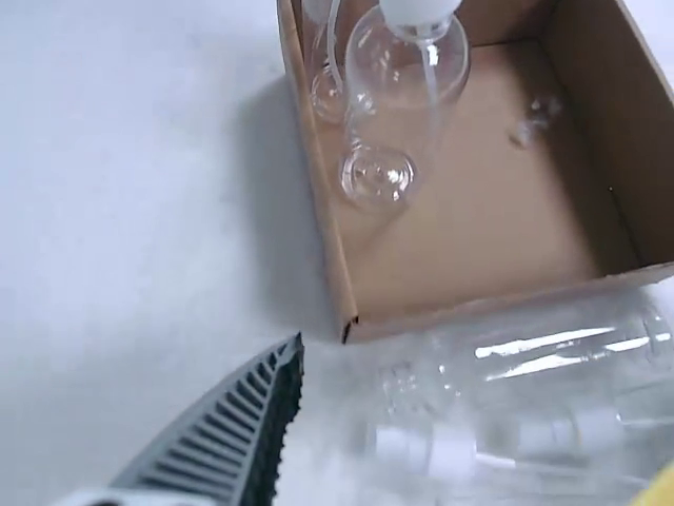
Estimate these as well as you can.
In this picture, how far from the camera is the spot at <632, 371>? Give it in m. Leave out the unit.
0.208
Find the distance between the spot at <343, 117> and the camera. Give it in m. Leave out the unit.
0.231
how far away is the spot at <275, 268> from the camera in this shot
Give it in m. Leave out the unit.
0.210
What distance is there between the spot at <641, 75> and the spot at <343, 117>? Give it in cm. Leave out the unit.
13.1
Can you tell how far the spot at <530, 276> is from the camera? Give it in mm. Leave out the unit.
217
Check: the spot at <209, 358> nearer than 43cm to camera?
Yes.
